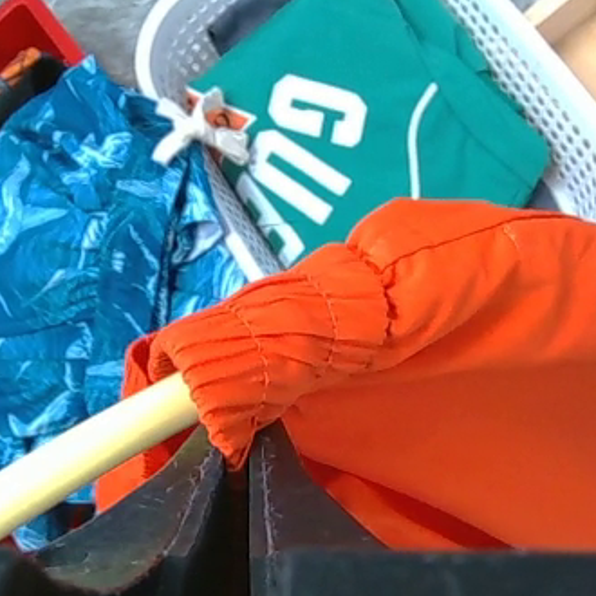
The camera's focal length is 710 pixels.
Is the green garment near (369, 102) leftward or rightward of the gripper? right
Distance the end effector must still advance to come level with the green garment? (Unit: cm) Leave out the unit. 36.8
